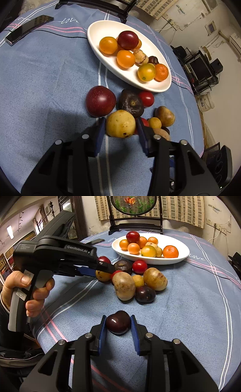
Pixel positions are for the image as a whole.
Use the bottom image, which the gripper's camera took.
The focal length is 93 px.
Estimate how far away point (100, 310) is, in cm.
14.6
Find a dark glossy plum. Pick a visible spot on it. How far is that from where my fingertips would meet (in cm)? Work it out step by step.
Where the fingertips would meet: pixel (120, 319), depth ~ 12.9 cm
Dark glossy plum: pixel (118, 324), depth ~ 10.0 cm
Ahead = object depth - fingertip depth = 10.0 - 12.9 = -2.9 cm
Right of the fingertips ~ -0.2 cm
Down from the fingertips ~ -0.3 cm
Straight-line distance = sqrt(ahead**2 + right**2 + down**2) = sqrt((-2.9)**2 + (-0.2)**2 + (-0.3)**2) = 2.9 cm
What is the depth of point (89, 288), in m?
0.189
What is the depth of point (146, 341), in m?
0.071
